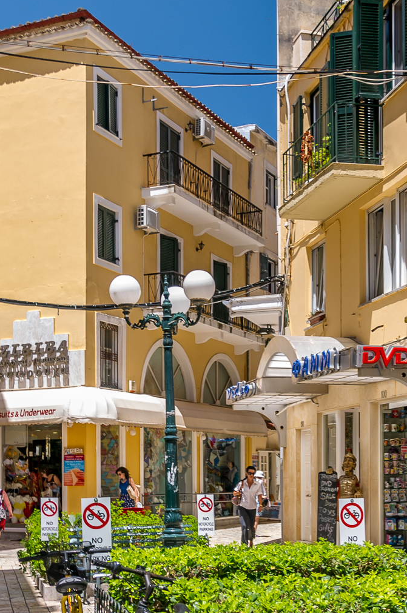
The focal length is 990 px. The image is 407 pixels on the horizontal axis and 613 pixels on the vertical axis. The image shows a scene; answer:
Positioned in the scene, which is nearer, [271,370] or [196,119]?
[271,370]

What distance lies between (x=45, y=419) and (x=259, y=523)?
1131cm

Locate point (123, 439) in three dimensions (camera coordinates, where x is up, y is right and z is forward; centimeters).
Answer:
(-362, -218, 2687)

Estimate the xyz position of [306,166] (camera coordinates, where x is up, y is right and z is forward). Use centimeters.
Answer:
(265, 194, 1860)

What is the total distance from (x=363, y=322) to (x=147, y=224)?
12786 mm

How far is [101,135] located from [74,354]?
20.6 ft

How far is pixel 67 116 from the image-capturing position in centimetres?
2708

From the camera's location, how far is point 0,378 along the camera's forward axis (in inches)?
1070

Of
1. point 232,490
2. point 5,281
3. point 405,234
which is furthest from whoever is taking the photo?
point 232,490

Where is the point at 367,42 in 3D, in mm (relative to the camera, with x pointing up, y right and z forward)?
(4347, 2707, 16188)

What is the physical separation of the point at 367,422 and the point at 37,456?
12415 mm

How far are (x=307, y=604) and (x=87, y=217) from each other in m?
21.9

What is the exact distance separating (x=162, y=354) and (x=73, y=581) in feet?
78.8

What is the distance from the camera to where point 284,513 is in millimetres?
21656

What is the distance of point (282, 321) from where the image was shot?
22.5 m

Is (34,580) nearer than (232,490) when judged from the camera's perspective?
Yes

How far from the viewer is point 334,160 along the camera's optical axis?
53.1ft

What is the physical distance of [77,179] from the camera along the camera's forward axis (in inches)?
1056

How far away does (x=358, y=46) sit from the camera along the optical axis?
16.1m

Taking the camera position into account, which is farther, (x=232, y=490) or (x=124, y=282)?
(x=232, y=490)

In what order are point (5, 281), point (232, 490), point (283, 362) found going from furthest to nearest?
1. point (232, 490)
2. point (5, 281)
3. point (283, 362)

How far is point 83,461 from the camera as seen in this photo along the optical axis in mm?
25800

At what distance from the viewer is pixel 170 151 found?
30.4 metres
